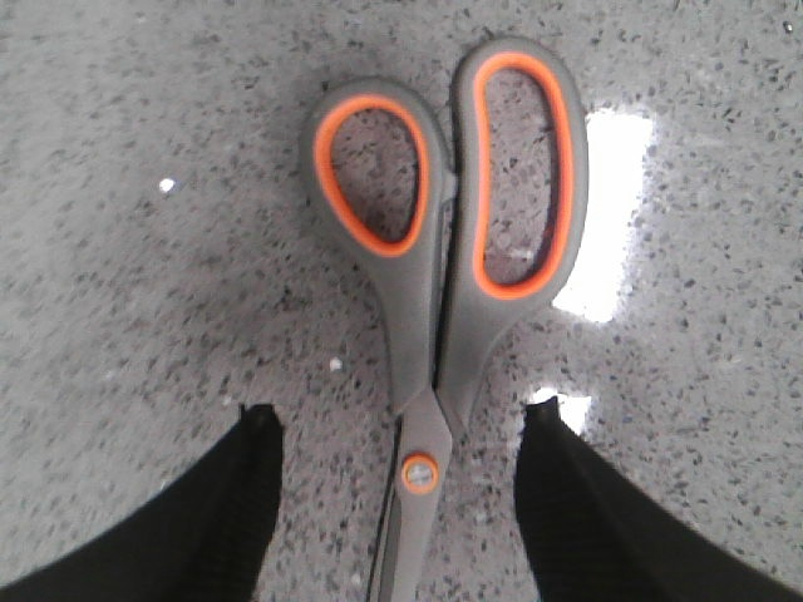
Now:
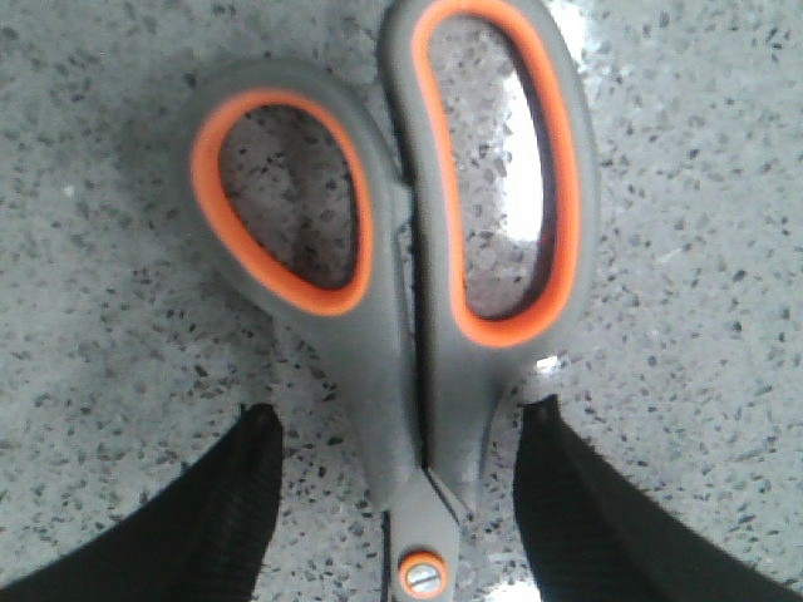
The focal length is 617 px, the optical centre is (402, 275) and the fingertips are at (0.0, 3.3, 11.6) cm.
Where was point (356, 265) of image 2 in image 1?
[410, 228]
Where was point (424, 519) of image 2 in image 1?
[427, 428]
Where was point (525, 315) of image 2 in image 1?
[523, 284]
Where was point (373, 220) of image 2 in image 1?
[427, 196]
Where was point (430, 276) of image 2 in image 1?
[460, 243]
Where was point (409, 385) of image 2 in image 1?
[432, 325]
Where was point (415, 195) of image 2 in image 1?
[460, 185]
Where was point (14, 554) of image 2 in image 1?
[121, 411]
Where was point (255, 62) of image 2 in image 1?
[368, 79]
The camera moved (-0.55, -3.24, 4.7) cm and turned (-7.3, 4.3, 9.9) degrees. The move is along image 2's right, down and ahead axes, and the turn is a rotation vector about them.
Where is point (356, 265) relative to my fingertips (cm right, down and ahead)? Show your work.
In image 1: (410, 228)
Lens distortion: small
Corrected for the turn = (410, 228) rotated by (7.3, -4.3, -9.9) degrees = (348, 151)
Shift in y = 151 − 265 = -114 px
Pixels from centre = 151 − 275 = -124 px
Depth = (focal length × move down − pixels from centre × move ahead) ÷ shift = (617 × (-3.24) − (-124) × 4.7) ÷ (-114) = (-1999.08 − (-582.8)) ÷ (-114) = -1416.28 ÷ (-114) = 12.4 cm
Right of the camera = (x − centre x) × depth ÷ focal length = (356 − 402) × 12.4 ÷ 617 = -0.9 cm
Down from the camera = (y − centre y) × depth ÷ focal length = (265 − 275) × 12.4 ÷ 617 = -0.2 cm
Offset = (right, down, depth) − fingertips = (-0.9, -0.2, 12.4) − (0.0, 3.3, 11.6) = (-0.9, -3.5, 0.8) cm
Between the fingers? no
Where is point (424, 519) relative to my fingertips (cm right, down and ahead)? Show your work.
In image 1: (427, 428)
Lens distortion: small
Corrected for the turn = (427, 428) rotated by (7.3, -4.3, -9.9) degrees = (399, 344)
Shift in y = 344 − 519 = -175 px
Pixels from centre = 344 − 275 = 69 px
Depth = (focal length × move down − pixels from centre × move ahead) ÷ shift = (617 × (-3.24) − 69 × 4.7) ÷ (-175) = (-1999.08 − 324.3) ÷ (-175) = -2323.38 ÷ (-175) = 13.3 cm
Right of the camera = (x − centre x) × depth ÷ focal length = (424 − 402) × 13.3 ÷ 617 = 0.5 cm
Down from the camera = (y − centre y) × depth ÷ focal length = (519 − 275) × 13.3 ÷ 617 = 5.3 cm
Offset = (right, down, depth) − fingertips = (0.5, 5.3, 13.3) − (0.0, 3.3, 11.6) = (0.5, 2.0, 1.7) cm
Between the fingers? no
